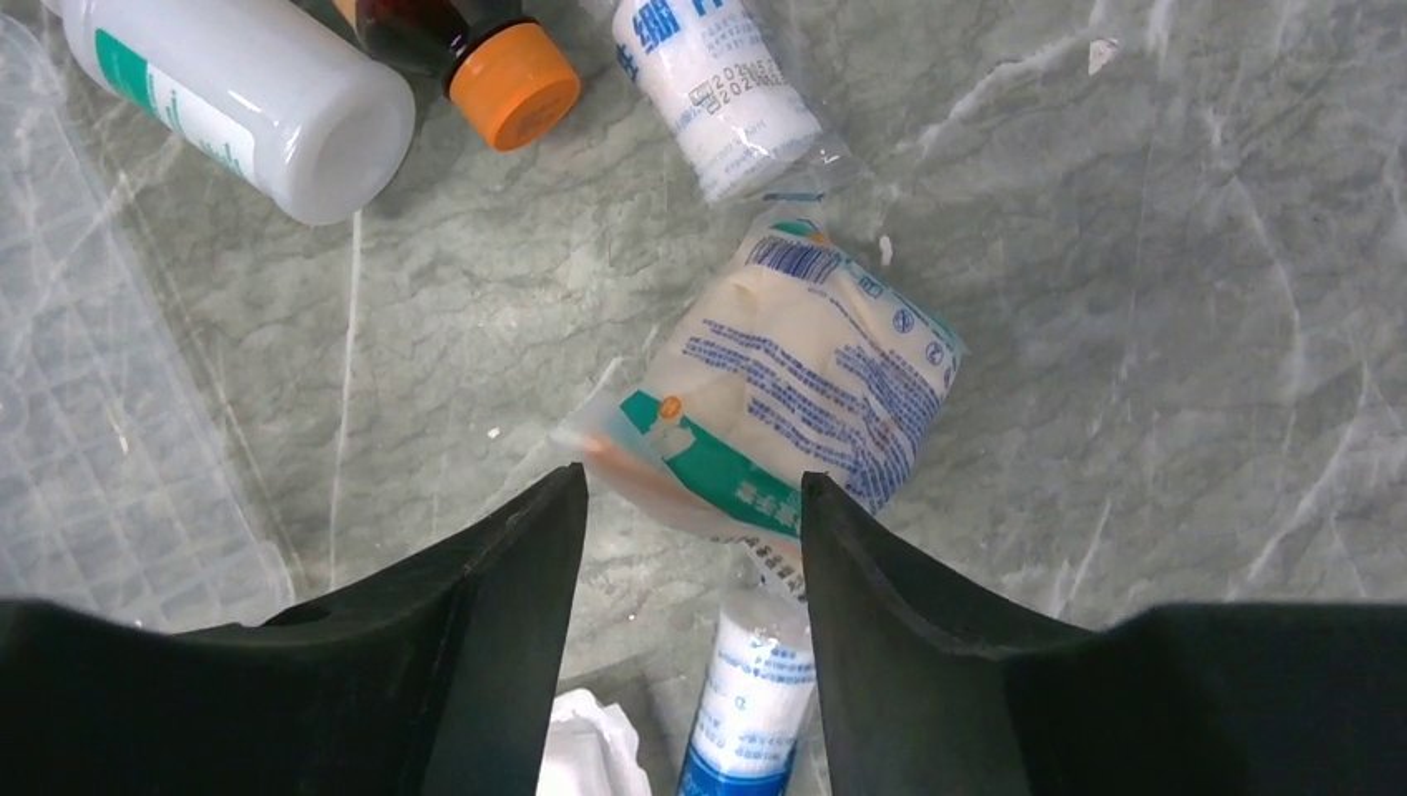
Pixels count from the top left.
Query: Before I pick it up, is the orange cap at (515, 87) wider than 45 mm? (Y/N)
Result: N
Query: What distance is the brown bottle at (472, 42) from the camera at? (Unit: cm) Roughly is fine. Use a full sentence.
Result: The range from the camera to the brown bottle at (472, 42) is 17 cm.
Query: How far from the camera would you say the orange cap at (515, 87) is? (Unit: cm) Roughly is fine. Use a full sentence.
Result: Along the camera's viewing axis, the orange cap at (515, 87) is 17 cm out.
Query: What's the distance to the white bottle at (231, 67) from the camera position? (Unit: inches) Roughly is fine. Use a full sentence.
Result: The range from the camera to the white bottle at (231, 67) is 7 in.
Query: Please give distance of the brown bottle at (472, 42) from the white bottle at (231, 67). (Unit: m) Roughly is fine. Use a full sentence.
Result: The 3D distance between the brown bottle at (472, 42) and the white bottle at (231, 67) comes to 0.06 m.
